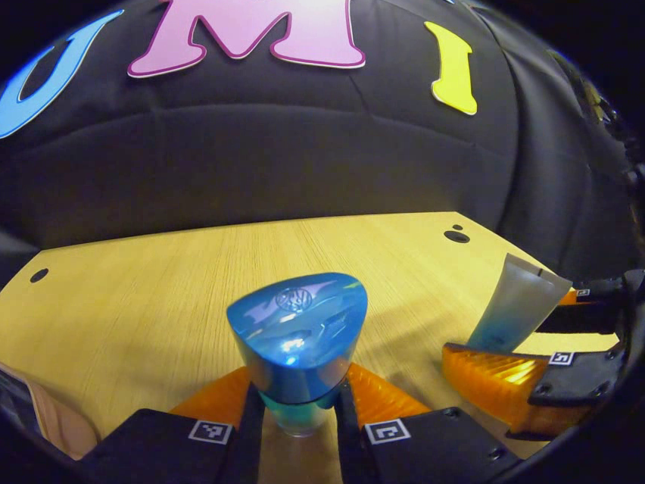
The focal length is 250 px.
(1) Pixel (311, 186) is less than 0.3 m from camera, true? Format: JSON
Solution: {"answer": false}
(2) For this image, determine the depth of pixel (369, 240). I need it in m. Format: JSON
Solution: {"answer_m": 0.395}
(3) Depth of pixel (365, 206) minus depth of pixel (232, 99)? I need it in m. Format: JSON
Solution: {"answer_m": 0.199}
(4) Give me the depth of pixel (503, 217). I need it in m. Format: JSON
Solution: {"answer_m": 0.623}
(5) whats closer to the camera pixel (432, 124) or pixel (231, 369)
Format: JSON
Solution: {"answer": "pixel (231, 369)"}
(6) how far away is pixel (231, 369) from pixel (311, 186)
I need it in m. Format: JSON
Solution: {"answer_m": 0.338}
